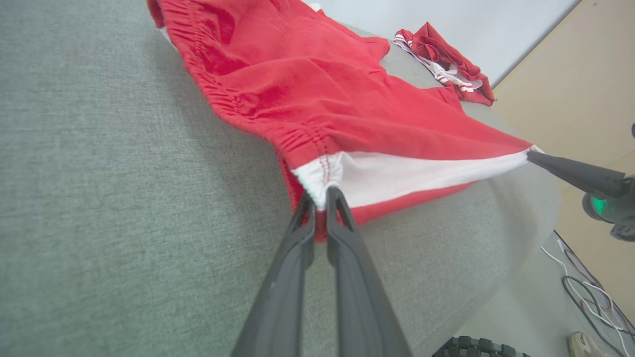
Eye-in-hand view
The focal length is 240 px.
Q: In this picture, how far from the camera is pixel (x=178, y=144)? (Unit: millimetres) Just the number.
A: 137
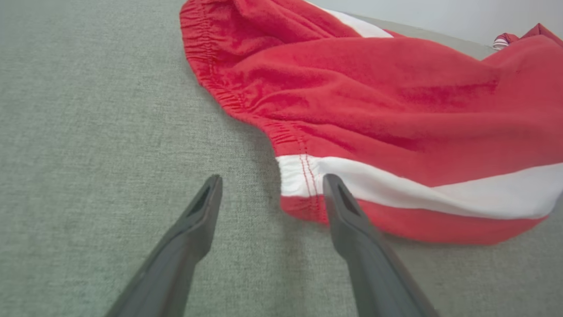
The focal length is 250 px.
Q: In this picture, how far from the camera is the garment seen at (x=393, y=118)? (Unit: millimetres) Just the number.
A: 155
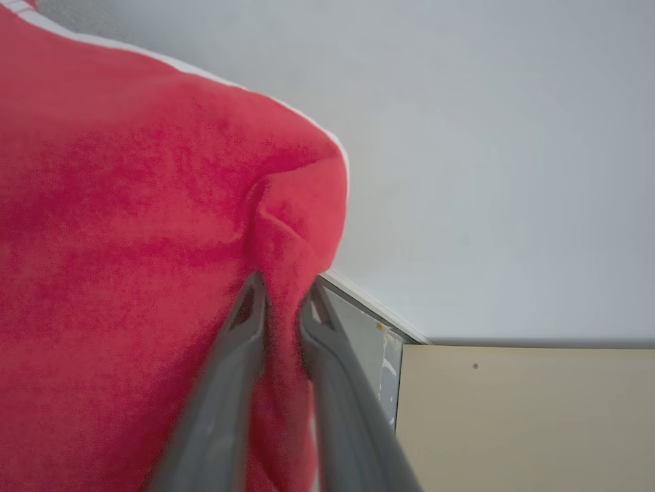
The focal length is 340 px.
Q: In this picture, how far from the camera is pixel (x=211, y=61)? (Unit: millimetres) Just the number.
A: 358
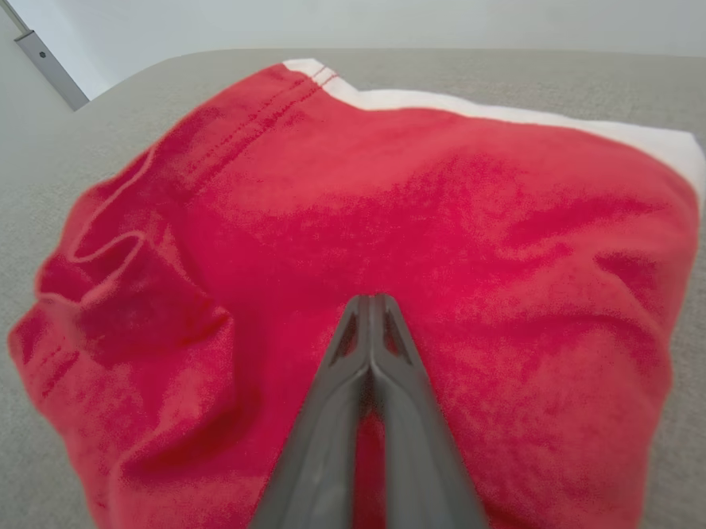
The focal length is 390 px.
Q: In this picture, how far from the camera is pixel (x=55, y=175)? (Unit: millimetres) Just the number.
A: 357
